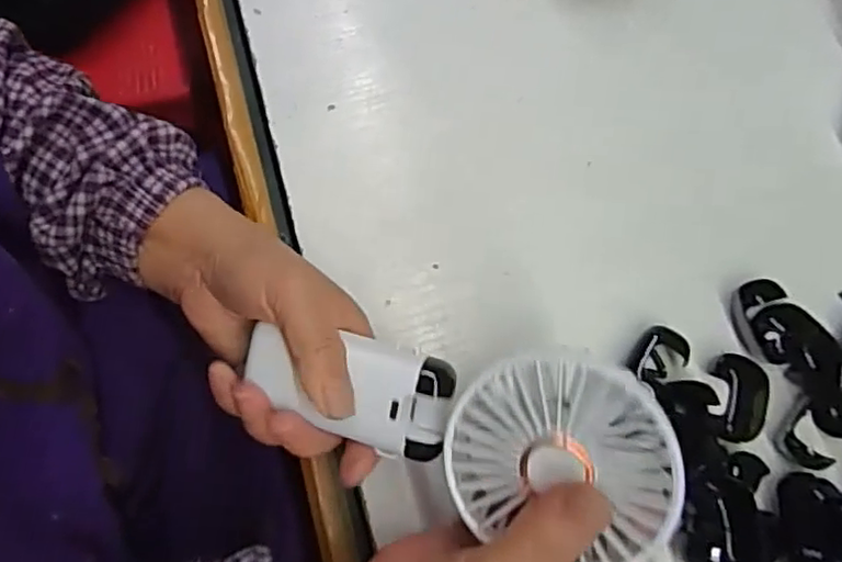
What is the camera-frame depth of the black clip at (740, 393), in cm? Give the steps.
Edges: (732, 353), (748, 444)
True size across the view ≈ 4.8 cm
Size in the image = √((748 − 732)² + (444 − 353)²) = 92 px
Focal length ≈ 680 px
Depth = focal length × true size / size in the image = 680 × 4.8 / 92 = 35.5 cm
